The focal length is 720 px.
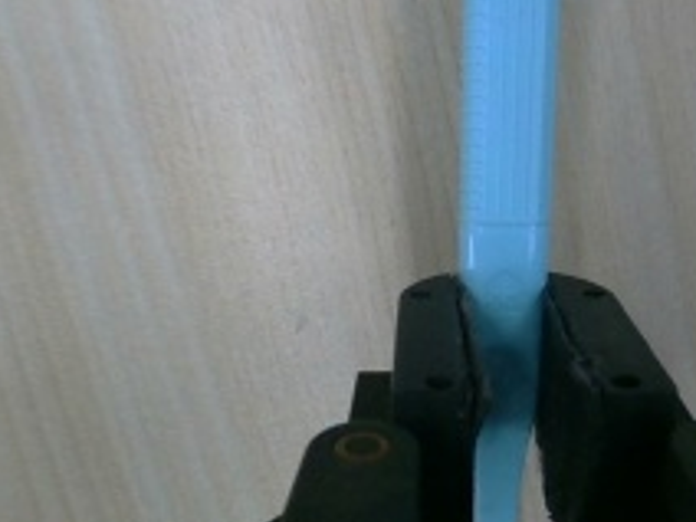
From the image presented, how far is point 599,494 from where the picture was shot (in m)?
0.069

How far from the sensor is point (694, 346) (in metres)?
0.114

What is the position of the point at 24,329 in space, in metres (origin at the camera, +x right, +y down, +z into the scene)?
(-0.055, 0.012, 0.131)

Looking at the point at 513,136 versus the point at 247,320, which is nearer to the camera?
the point at 513,136

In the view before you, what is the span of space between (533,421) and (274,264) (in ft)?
0.175

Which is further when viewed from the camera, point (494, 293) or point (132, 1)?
point (132, 1)

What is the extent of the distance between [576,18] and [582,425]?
2.68 inches

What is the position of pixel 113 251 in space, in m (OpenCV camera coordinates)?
(-0.039, -0.002, 0.127)

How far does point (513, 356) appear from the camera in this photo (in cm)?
8.6

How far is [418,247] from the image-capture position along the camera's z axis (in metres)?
0.118

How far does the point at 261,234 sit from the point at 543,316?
5.4cm

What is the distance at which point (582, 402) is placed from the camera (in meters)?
0.071

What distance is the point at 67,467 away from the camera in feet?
0.441

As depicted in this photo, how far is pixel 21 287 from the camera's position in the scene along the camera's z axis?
13.0cm

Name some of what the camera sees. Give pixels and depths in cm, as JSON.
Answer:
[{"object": "blue stick", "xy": [507, 87], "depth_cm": 7.9}]

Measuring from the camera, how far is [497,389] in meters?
0.087

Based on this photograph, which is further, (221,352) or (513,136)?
(221,352)

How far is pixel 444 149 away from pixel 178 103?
44mm
